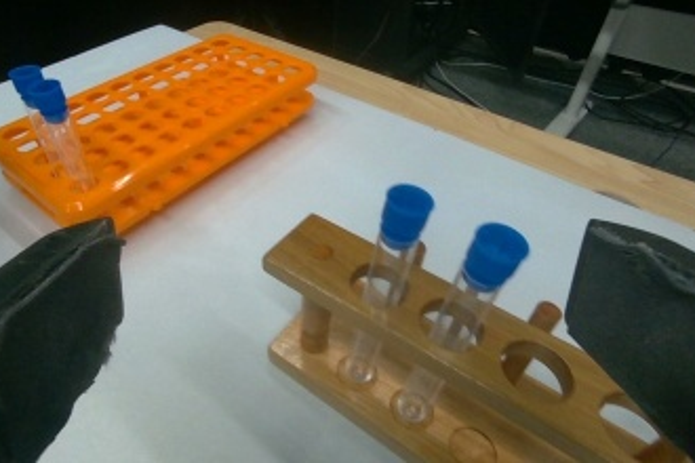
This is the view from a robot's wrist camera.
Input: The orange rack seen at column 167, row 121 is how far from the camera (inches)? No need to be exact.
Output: ~13 inches
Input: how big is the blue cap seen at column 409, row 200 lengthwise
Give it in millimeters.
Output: ~22 millimeters
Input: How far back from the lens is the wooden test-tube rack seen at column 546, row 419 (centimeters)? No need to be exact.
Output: ~14 centimeters
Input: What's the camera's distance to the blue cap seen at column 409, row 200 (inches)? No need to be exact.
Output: ~6 inches
